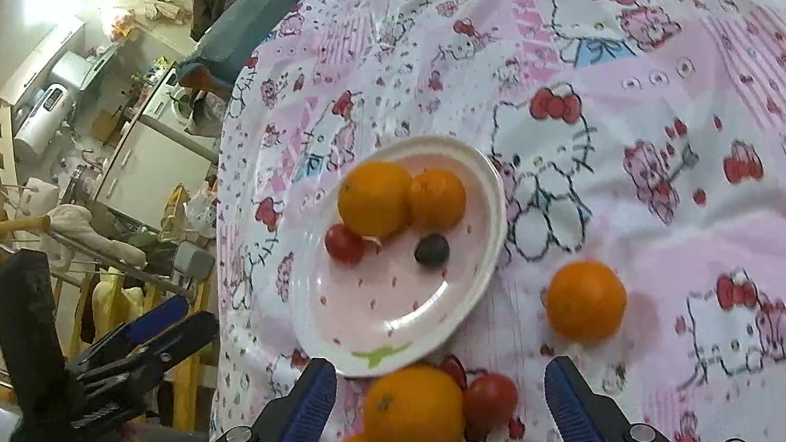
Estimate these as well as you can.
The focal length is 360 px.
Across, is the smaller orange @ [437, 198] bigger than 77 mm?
no
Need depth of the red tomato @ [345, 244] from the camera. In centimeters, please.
around 28.6 cm
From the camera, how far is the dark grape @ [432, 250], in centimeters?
around 24.5 cm
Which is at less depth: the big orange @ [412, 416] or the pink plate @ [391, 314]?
the big orange
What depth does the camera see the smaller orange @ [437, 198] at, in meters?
around 0.242 m
